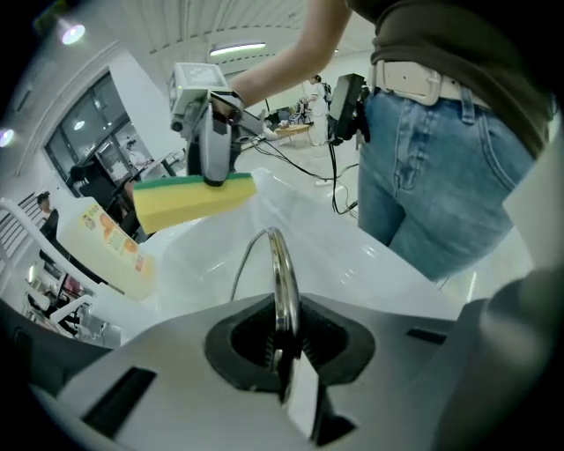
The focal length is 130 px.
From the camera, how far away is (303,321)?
0.087m

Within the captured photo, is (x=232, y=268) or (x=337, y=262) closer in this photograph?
(x=337, y=262)

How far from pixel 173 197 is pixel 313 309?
5.67 inches

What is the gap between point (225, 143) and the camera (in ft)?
0.428

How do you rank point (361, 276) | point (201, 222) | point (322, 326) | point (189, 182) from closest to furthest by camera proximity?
point (322, 326)
point (189, 182)
point (361, 276)
point (201, 222)

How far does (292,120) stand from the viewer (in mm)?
3328

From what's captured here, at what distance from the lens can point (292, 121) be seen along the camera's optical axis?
10.898ft

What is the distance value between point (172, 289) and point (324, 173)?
2057 mm

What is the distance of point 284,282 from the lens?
101mm

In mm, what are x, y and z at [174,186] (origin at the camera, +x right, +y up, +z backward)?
(-100, 37, -100)

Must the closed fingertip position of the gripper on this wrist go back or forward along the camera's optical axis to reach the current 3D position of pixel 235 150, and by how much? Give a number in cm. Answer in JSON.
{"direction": "forward", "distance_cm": 10.4}

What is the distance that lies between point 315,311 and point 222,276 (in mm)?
359

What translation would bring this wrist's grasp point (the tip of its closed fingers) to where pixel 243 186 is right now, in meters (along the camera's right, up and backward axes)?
(-0.060, 0.106, -0.059)

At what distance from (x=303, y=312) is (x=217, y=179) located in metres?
0.148

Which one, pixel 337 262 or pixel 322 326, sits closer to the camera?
pixel 322 326

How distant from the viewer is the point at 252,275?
0.343 meters

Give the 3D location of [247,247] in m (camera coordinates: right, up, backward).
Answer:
(-0.109, -0.066, -0.396)

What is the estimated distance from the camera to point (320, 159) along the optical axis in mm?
2160

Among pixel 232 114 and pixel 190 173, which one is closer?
pixel 232 114

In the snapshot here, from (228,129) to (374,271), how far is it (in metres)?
0.271

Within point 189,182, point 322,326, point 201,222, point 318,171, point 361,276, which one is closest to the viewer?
point 322,326

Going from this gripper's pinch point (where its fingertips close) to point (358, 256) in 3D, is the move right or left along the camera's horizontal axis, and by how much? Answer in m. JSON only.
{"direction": "right", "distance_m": 0.108}

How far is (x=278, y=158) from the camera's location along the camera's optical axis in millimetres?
2556

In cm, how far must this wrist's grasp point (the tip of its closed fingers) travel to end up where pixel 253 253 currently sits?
28.5

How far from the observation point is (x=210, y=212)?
5.58 inches

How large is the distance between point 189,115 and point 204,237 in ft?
0.979

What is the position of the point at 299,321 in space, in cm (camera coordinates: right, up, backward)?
(1.2, -7.2, -8.7)
